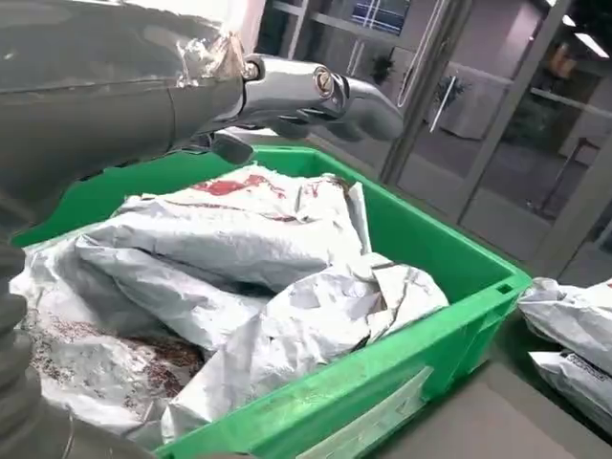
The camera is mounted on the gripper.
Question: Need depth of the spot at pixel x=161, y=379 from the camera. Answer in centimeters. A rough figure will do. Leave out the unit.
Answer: 22

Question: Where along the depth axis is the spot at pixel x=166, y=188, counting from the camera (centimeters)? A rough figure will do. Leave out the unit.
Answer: 35

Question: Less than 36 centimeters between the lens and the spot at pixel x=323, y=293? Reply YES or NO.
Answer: YES

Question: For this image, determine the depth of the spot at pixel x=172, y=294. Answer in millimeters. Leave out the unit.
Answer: 230

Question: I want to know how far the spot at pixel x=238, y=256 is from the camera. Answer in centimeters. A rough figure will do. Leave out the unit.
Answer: 25

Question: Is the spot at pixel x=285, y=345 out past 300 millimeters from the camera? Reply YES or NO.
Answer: NO

